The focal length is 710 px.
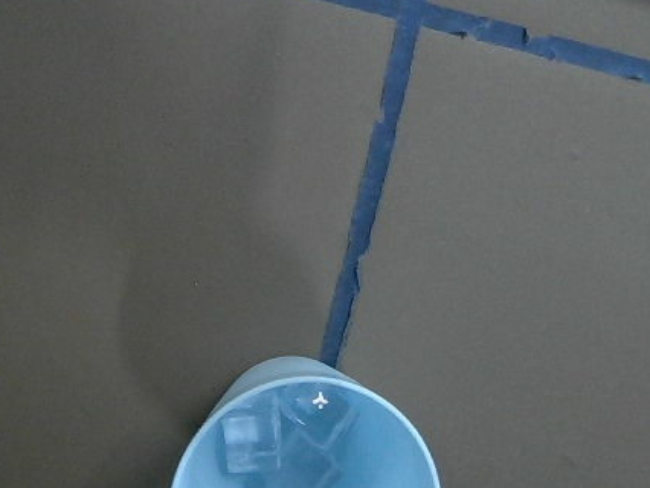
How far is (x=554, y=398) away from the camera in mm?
297

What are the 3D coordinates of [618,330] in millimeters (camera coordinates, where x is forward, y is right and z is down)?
(299, 121, 35)

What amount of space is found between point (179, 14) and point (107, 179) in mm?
71

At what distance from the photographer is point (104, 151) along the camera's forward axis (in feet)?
0.893

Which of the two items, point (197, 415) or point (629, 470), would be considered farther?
point (629, 470)

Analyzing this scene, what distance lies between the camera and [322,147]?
0.925ft

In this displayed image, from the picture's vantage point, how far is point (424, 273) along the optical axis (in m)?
0.289

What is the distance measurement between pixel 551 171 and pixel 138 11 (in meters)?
0.178

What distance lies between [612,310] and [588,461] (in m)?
0.063

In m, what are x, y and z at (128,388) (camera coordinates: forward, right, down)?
(0.277, -0.076, 0.056)

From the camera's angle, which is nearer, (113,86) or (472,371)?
(113,86)

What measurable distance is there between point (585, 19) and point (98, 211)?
0.212m

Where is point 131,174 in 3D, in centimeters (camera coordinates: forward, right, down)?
(27.4, -7.5, -2.7)

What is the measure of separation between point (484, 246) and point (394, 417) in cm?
10.2

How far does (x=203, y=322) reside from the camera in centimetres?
27.9

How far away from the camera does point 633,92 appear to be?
11.64 inches

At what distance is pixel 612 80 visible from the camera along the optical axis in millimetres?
295

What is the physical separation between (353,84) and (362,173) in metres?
0.036

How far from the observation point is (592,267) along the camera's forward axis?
11.69 inches

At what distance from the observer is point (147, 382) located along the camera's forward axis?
0.278 metres
